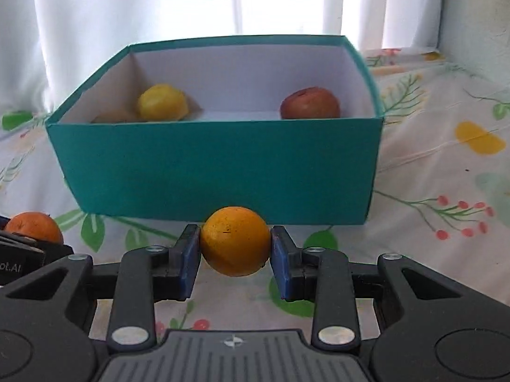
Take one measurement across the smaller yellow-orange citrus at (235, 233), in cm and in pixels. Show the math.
Actual span ≈ 2.6 cm
Edge pixels: (235, 206), (235, 276)
Span in pixels = 276 - 206 = 70 px
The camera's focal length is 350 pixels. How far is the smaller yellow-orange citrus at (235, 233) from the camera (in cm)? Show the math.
Distance = focal length × actual span / span in pixels = 350 × 2.6 / 70 = 13.0 cm
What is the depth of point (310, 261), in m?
0.10
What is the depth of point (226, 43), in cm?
42.3
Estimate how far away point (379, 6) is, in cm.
54.0
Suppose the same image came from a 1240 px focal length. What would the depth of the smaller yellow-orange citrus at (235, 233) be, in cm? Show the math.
Distance = focal length × actual span / span in pixels = 1240 × 2.6 / 70 = 46.1 cm
